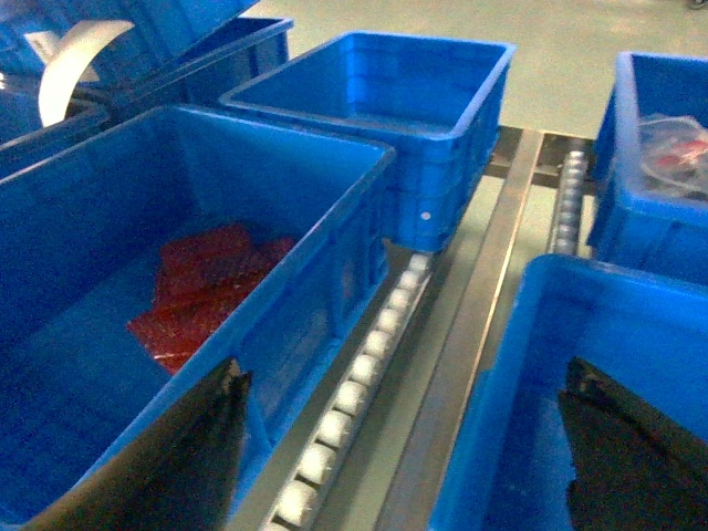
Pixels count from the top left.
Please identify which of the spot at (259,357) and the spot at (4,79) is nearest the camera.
the spot at (259,357)

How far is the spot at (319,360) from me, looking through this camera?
0.446 m

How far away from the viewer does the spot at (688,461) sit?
0.069 m

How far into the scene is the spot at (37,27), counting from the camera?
0.627 m

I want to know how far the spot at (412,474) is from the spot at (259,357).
0.153 m

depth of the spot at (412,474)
0.353 m

